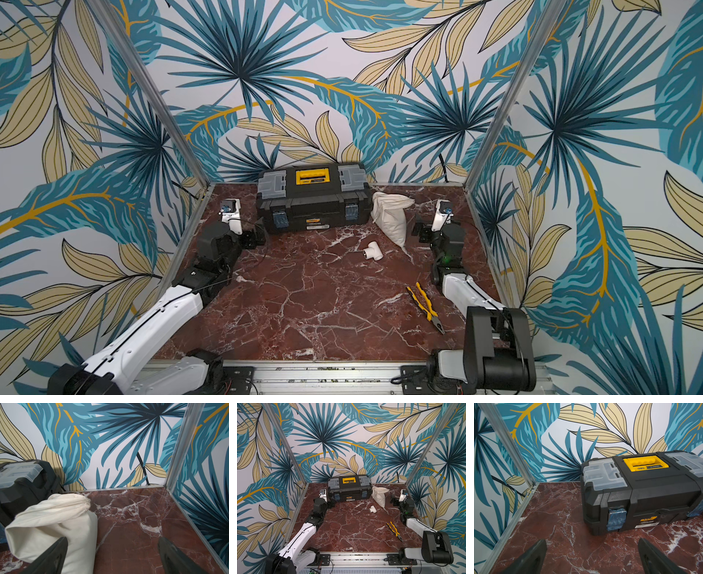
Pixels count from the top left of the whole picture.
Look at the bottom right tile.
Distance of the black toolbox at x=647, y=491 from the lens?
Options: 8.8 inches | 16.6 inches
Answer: 8.8 inches
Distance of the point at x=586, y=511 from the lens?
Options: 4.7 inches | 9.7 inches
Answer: 9.7 inches
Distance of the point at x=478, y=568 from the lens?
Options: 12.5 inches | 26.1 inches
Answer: 12.5 inches
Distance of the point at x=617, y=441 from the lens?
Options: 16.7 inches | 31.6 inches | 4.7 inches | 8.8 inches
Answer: 16.7 inches
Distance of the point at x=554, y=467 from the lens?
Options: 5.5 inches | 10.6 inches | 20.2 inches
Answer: 20.2 inches
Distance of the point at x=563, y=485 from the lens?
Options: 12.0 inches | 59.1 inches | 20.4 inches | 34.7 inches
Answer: 20.4 inches
